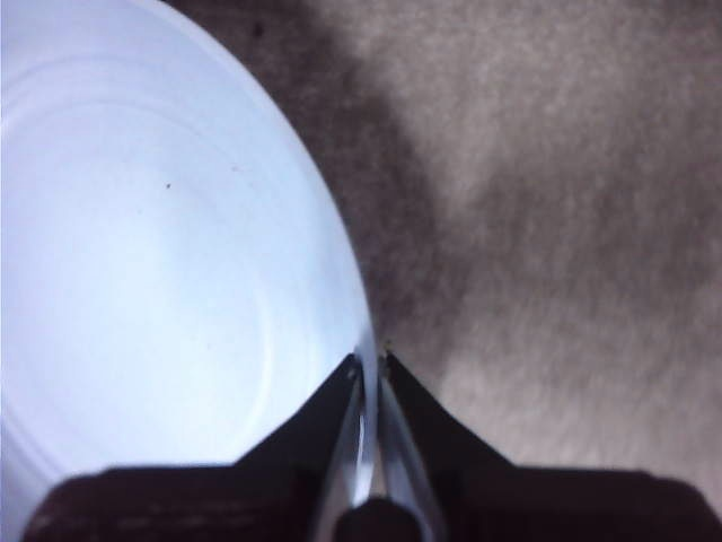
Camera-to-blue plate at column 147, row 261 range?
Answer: 6.2 in.
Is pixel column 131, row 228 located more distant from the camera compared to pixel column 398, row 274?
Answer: Yes
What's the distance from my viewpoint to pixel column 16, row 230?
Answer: Close to 6.7 in.
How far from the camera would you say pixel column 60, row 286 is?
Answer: It's about 6.7 in away.
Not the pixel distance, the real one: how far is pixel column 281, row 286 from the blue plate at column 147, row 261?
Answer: Close to 1.8 in.
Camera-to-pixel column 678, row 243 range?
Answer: Estimated at 4.5 in.
